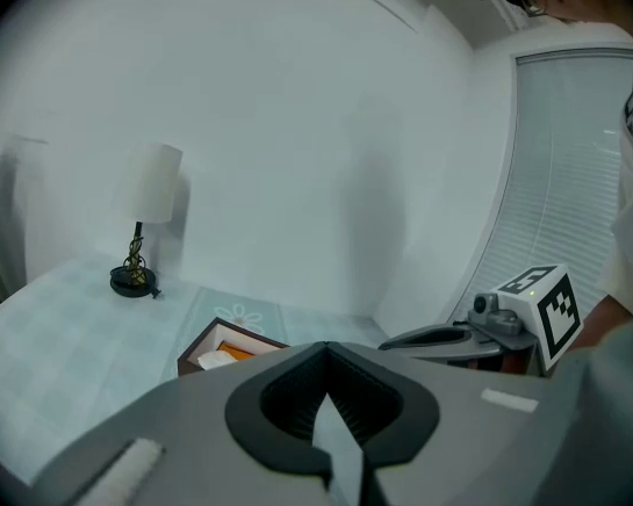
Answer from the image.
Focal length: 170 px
Relative to the camera, is the point at (446, 362) farther off than the point at (371, 331)?
No.
Compared with the point at (221, 325), is the point at (279, 151) farther from the camera?
Yes.
Check: the point at (286, 219) nearer than 40 centimetres to camera?
No.
Give me the range from the camera to the point at (167, 248).
46.8 centimetres.
So how far away from us is the point at (238, 170) in this picture?
47.3 centimetres.
What distance is there between the point at (279, 151) and the point at (221, 325)?
48.9 centimetres.
